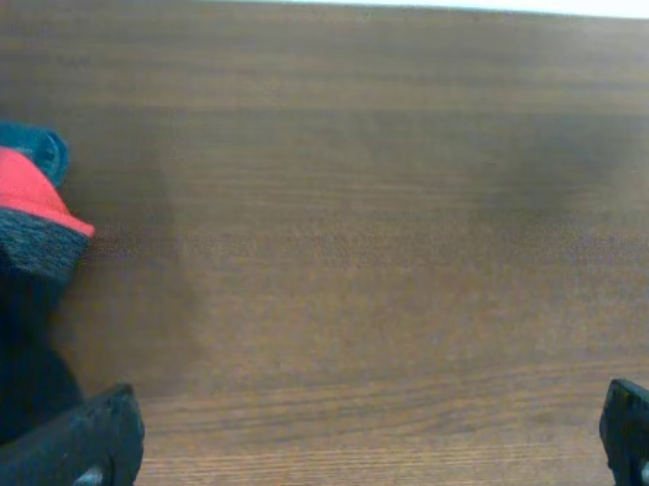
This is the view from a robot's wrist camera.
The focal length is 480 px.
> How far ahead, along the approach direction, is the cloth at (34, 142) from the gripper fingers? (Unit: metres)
0.264 metres
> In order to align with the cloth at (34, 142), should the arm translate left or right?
Left
